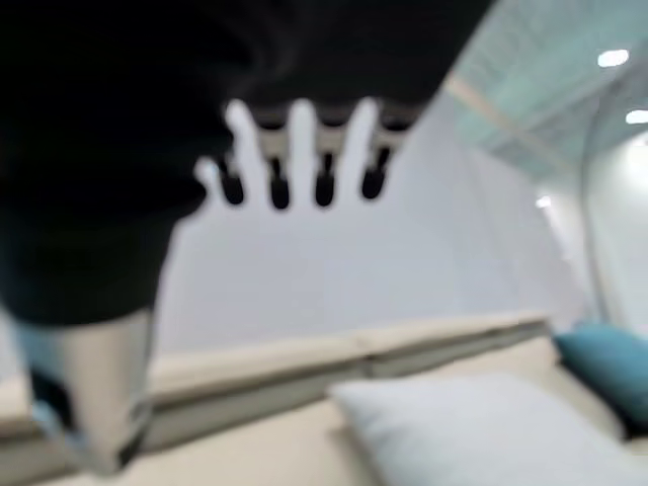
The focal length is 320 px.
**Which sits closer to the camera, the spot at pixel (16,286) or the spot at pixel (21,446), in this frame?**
spot at pixel (16,286)

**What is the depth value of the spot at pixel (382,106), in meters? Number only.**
0.088

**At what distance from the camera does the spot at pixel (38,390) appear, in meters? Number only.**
0.080

